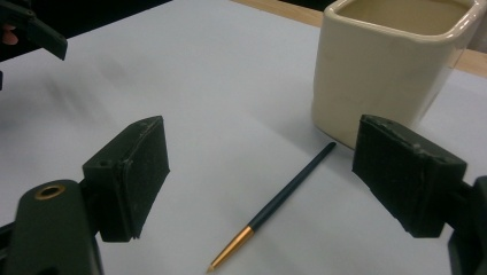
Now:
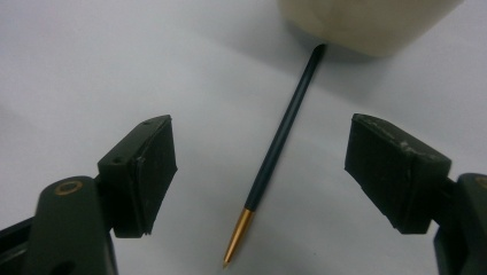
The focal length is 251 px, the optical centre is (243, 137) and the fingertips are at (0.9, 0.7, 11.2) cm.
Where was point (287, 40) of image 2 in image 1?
[312, 137]
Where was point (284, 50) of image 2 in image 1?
[308, 142]
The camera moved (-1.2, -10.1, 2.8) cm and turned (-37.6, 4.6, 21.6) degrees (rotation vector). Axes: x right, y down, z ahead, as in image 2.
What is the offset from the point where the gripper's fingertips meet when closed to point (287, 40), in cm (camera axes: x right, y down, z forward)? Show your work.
In image 1: (312, 137)
Lens distortion: small
Without the rotation = (312, 137) rotated by (37.6, -4.6, -21.6) degrees = (264, -82)
Parallax in y = -82 − 40 = -122 px
Pixels from centre = -82 − 137 = -219 px
Depth = (focal length × move down − pixels from centre × move ahead) ÷ parallax = (251 × (-10.1) − (-219) × 2.8) ÷ (-122) = (-2535.1 − (-613.2)) ÷ (-122) = -1921.9 ÷ (-122) = 15.8 cm
Right of the camera = (x − centre x) × depth ÷ focal length = (287 − 243) × 15.8 ÷ 251 = 2.8 cm
Down from the camera = (y − centre y) × depth ÷ focal length = (40 − 137) × 15.8 ÷ 251 = -6.1 cm
Offset = (right, down, depth) − fingertips = (2.8, -6.1, 15.8) − (0.9, 0.7, 11.2) = (1.9, -6.8, 4.6) cm
Between the fingers? no
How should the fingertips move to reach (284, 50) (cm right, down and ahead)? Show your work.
In image 1: (308, 142)
Lens distortion: small
Without the rotation = (308, 142) rotated by (37.6, -4.6, -21.6) degrees = (261, -72)
Parallax in y = -72 − 50 = -122 px
Pixels from centre = -72 − 137 = -209 px
Depth = (focal length × move down − pixels from centre × move ahead) ÷ parallax = (251 × (-10.1) − (-209) × 2.8) ÷ (-122) = (-2535.1 − (-585.2)) ÷ (-122) = -1949.9 ÷ (-122) = 16.0 cm
Right of the camera = (x − centre x) × depth ÷ focal length = (284 − 243) × 16.0 ÷ 251 = 2.6 cm
Down from the camera = (y − centre y) × depth ÷ focal length = (50 − 137) × 16.0 ÷ 251 = -5.5 cm
Offset = (right, down, depth) − fingertips = (2.6, -5.5, 16.0) − (0.9, 0.7, 11.2) = (1.7, -6.2, 4.8) cm
Between the fingers? no
